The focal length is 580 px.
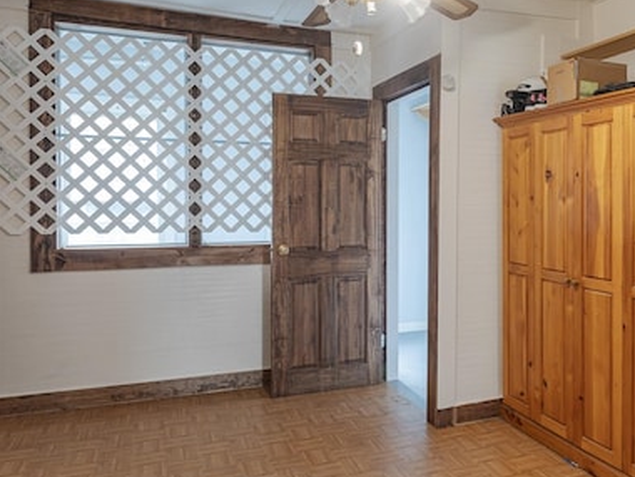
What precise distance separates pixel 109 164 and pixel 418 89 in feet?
6.16

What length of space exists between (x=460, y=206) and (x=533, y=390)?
102cm

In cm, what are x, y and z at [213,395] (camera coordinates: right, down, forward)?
(-63, 98, 381)

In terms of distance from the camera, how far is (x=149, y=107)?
363 centimetres

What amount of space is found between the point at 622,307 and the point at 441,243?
1.03 meters

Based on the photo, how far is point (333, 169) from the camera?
147 inches

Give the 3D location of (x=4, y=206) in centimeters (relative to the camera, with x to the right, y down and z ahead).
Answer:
(-172, -19, 350)

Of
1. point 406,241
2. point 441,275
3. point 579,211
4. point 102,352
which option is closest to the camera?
point 579,211

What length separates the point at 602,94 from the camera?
7.52 feet

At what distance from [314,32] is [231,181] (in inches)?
44.9

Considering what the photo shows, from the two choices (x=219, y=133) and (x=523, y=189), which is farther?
(x=219, y=133)

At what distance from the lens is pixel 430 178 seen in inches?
124

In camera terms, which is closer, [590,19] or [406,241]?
[590,19]

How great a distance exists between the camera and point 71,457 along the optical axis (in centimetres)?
299

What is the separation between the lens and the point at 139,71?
361 cm

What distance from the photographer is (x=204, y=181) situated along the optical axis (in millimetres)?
3761

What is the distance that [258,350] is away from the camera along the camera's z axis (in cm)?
394

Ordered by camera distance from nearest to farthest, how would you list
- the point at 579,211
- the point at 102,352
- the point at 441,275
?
the point at 579,211 < the point at 441,275 < the point at 102,352

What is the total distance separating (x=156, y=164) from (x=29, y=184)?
68cm

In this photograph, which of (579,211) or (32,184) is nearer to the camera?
(579,211)

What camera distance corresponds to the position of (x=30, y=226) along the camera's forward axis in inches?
139

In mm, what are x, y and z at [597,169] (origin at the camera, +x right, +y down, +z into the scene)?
(1214, -296, 2360)

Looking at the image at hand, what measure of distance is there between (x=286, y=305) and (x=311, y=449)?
0.98 m
